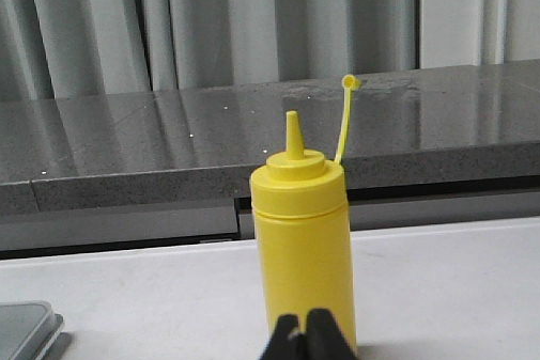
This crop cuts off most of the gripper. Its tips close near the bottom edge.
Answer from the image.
1. Compute the distance along the gripper's forward axis from the finger tips to the scale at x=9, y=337. Answer in mm. Digits only.
262
2. Compared with the jaws, is the scale on the left or the right?
left
3. Camera-to-bottle range? Answer in mm. Digits only.
313
4. What lateral offset do the fingertips have to make up to be aligned with the bottle? Answer in mm.
left 6
